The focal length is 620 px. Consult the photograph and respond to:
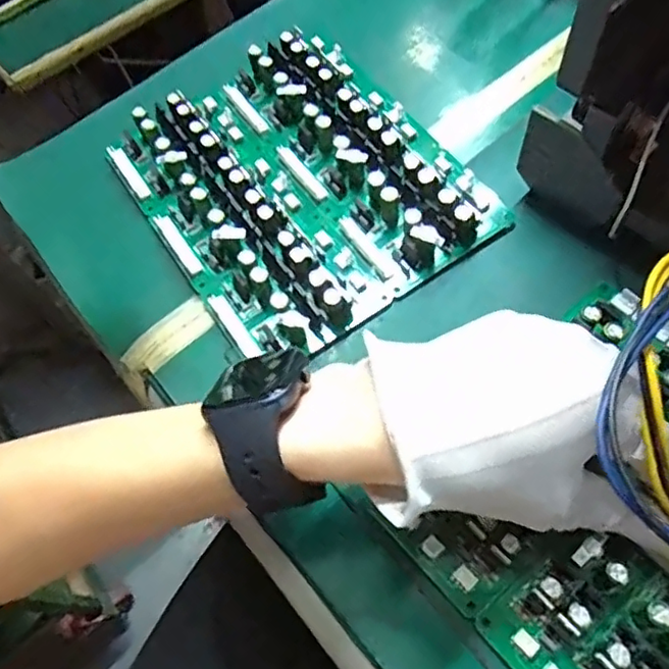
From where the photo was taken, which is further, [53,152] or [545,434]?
[53,152]

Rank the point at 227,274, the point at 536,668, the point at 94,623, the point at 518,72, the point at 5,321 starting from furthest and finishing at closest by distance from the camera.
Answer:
the point at 5,321, the point at 94,623, the point at 518,72, the point at 227,274, the point at 536,668

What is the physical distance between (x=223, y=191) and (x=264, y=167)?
1.40 inches

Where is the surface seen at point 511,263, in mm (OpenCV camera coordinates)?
(100, -40, 352)

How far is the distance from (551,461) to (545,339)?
1.92 inches

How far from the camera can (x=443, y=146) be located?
38.9cm

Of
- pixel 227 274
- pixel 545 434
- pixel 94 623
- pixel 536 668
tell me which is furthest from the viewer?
pixel 94 623

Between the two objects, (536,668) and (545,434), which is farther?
(536,668)

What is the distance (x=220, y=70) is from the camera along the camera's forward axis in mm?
447

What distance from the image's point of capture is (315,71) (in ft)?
1.322

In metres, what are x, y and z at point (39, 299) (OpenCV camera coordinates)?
(-0.491, -0.059, 1.032)

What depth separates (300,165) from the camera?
1.284 feet

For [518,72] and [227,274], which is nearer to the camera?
[227,274]

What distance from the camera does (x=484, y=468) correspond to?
220 mm

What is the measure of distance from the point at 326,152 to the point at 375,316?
11.7 cm

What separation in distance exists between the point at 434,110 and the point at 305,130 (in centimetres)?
8.7

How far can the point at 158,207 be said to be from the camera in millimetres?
387

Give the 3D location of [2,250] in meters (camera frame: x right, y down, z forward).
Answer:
(-0.490, -0.124, 0.916)

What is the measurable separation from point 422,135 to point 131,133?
0.190 meters

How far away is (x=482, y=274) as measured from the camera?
0.348 metres

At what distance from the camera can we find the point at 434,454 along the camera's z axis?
0.220 meters

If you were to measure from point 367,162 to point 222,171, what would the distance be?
8.7 cm

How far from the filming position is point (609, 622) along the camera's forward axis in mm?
265
